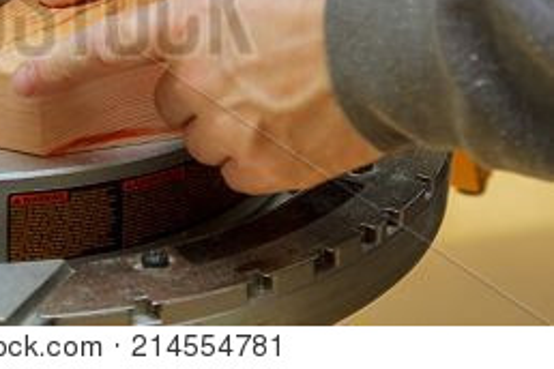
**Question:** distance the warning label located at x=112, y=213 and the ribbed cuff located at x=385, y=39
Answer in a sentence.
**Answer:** That's roughly 0.6 feet.

